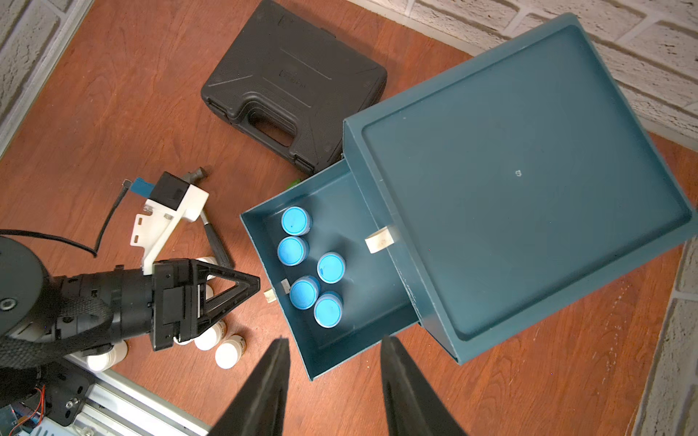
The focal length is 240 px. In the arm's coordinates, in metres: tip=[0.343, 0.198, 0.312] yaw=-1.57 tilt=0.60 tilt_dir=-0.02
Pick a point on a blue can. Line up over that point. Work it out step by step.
Blue can: at (328, 305)
Going straight down, the gripper lands at: (338, 281)
Gap right in the image ≈ -0.011 m
Gap up in the image ≈ -0.022 m
Image right, in the arm's axes = (cos(yaw), sin(yaw)) = (cos(-1.57), sin(-1.57)) = (0.001, -1.000)
Image up, in the arm's axes = (-sin(yaw), cos(yaw)) = (1.000, 0.001)
Move = gap right * image right + gap up * image up = -0.011 * (0.001, -1.000) + (-0.022) * (1.000, 0.001) = (-0.022, 0.011) m
New position = tip + move = (0.343, 0.198) + (-0.022, 0.011) = (0.321, 0.209) m
Distance to move = sqrt((-0.022)^2 + 0.011^2) = 0.025 m
Lined up to begin with (within 0.02 m)? 0.025 >= 0.02, so no
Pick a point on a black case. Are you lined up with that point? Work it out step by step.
Black case: at (289, 76)
Going straight down, the gripper lands at: (338, 281)
Gap right in the image ≈ -0.075 m
Gap up in the image ≈ 0.274 m
Image right, in the arm's axes = (cos(yaw), sin(yaw)) = (cos(-1.57), sin(-1.57)) = (0.001, -1.000)
Image up, in the arm's axes = (-sin(yaw), cos(yaw)) = (1.000, 0.001)
Move = gap right * image right + gap up * image up = -0.075 * (0.001, -1.000) + 0.274 * (1.000, 0.001) = (0.274, 0.075) m
New position = tip + move = (0.343, 0.198) + (0.274, 0.075) = (0.617, 0.273) m
Distance to move = sqrt(0.274^2 + 0.075^2) = 0.284 m
Lined up (within 0.02 m)? 0.284 >= 0.02, so no
